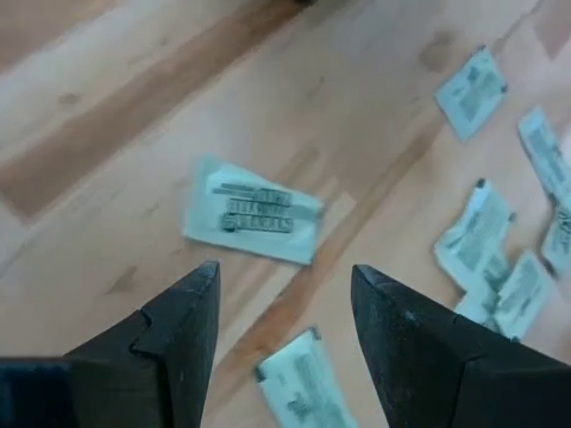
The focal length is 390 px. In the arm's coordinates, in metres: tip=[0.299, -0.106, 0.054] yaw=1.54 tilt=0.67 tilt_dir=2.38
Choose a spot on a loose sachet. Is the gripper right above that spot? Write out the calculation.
Loose sachet: at (252, 213)
Spot straight below the gripper: (217, 280)
Gap right in the picture ~ 0.014 m
Gap up in the picture ~ 0.028 m
Picture right, in the arm's axes = (cos(yaw), sin(yaw)) = (cos(1.54), sin(1.54)) = (0.031, 1.000)
Picture up, in the arm's axes = (-sin(yaw), cos(yaw)) = (-1.000, 0.031)
Move = gap right * picture right + gap up * picture up = 0.014 * (0.031, 1.000) + 0.028 * (-1.000, 0.031) = (-0.028, 0.015) m
New position = tip + move = (0.299, -0.106) + (-0.028, 0.015) = (0.271, -0.091) m
Length of the move = sqrt((-0.028)**2 + 0.015**2) = 0.032 m
Lined up (within 0.02 m)? 0.032 >= 0.02, so no
